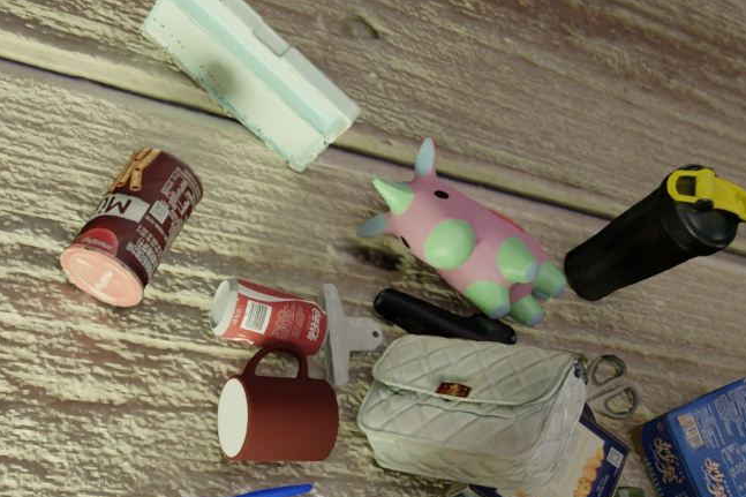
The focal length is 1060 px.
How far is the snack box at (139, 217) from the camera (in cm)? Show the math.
Opposite edges: (174, 156), (90, 296)
Actual span ≈ 13.8 cm
Span in the image = sqrt((174 - 90)^2 + (296 - 156)^2) = 163 px
Distance from the camera = focal length * actual span / span in the image = 1060 * 13.8 / 163 = 89.7 cm
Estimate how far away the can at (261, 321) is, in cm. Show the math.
Opposite edges: (211, 304), (326, 333)
Actual span ≈ 10.7 cm
Span in the image = sqrt((326 - 211)^2 + (333 - 304)^2) = 119 px
Distance from the camera = focal length * actual span / span in the image = 1060 * 10.7 / 119 = 95.3 cm
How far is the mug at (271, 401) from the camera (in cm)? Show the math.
Opposite edges: (218, 404), (338, 405)
Actual span ≈ 10.5 cm
Span in the image = sqrt((338 - 218)^2 + (405 - 404)^2) = 120 px
Distance from the camera = focal length * actual span / span in the image = 1060 * 10.5 / 120 = 92.8 cm
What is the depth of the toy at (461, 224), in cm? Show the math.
Opposite edges: (378, 179), (532, 326)
Actual span ≈ 21.8 cm
Span in the image = sqrt((532 - 378)^2 + (326 - 179)^2) = 213 px
Distance from the camera = focal length * actual span / span in the image = 1060 * 21.8 / 213 = 108.5 cm
